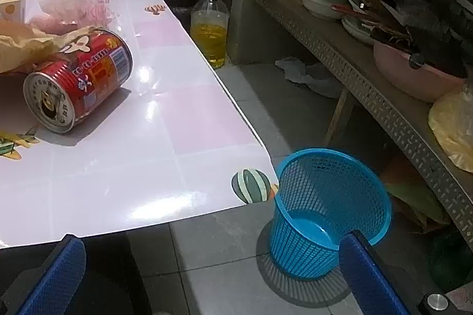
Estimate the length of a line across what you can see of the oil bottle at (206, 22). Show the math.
Real span ≈ 15.5 cm
Opposite edges: (190, 21), (228, 24)
Span in pixels = √((228 − 190)² + (24 − 21)²) = 38 px
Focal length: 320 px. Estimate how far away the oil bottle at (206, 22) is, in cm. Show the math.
Distance from the camera = focal length × real span / span in pixels = 320 × 15.5 / 38 = 130.5 cm
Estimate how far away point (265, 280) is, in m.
0.671
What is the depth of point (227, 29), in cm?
133.0
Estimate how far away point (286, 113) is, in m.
1.125
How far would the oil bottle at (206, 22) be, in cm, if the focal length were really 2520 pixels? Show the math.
Distance from the camera = focal length × real span / span in pixels = 2520 × 15.5 / 38 = 1027.9 cm
